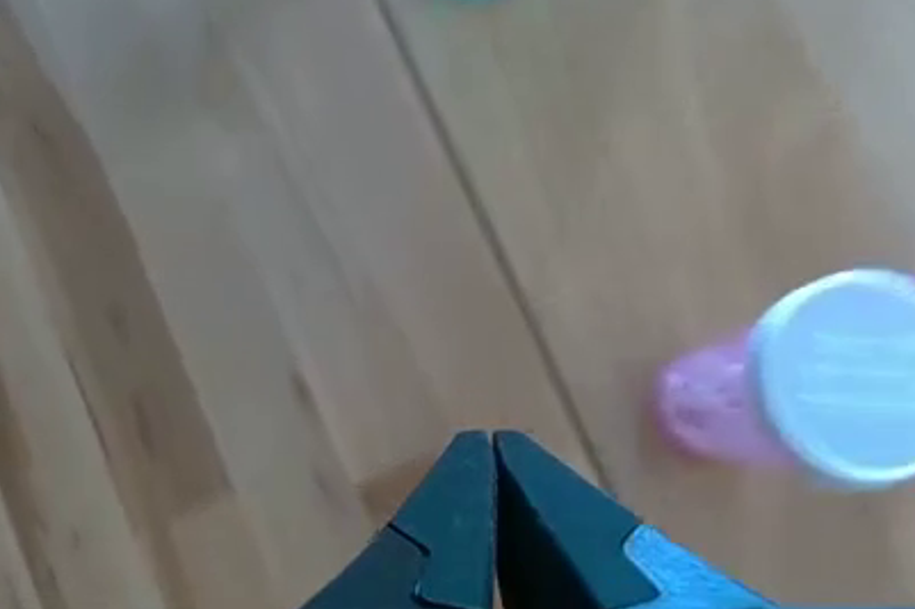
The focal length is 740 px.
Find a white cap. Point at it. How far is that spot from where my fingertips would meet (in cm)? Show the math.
Where the fingertips would meet: at (502, 457), depth ≈ 10.9 cm
White cap: at (863, 347), depth ≈ 9.1 cm
Forward = object depth - fingertip depth = 9.1 - 10.9 = -1.8 cm
Right of the fingertips ≈ 4.3 cm
Down from the fingertips ≈ -1.7 cm
Distance = sqrt(forward^2 + right^2 + down^2) = sqrt((-1.8)^2 + 4.3^2 + (-1.7)^2) = 5.0 cm
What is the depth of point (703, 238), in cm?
15.6
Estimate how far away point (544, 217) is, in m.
0.16
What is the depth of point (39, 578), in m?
0.29
